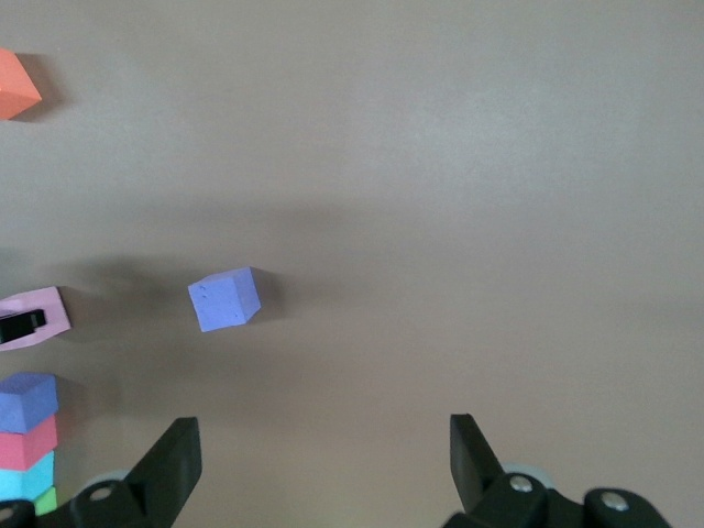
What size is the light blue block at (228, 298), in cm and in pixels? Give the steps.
Actual size ≈ 7.8 cm
Endpoints: (195, 308), (256, 291)
Size in the image = √((256 − 195)² + (308 − 291)²) = 63 px
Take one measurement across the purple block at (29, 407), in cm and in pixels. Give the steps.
Actual size ≈ 8.4 cm
Endpoints: (29, 373), (29, 430)
Size in the image = 430 − 373 = 57 px
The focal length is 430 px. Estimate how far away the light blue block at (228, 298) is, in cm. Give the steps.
Distance = focal length × actual size / size in the image = 430 × 7.8 / 63 = 53.2 cm
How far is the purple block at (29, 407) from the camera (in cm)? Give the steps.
Distance = focal length × actual size / size in the image = 430 × 8.4 / 57 = 63.4 cm
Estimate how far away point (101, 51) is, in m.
0.524
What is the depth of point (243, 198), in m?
0.550
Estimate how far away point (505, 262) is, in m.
0.537
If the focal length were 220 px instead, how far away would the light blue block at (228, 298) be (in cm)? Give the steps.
Distance = focal length × actual size / size in the image = 220 × 7.8 / 63 = 27.2 cm
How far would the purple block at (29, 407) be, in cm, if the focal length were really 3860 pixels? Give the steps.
Distance = focal length × actual size / size in the image = 3860 × 8.4 / 57 = 568.8 cm
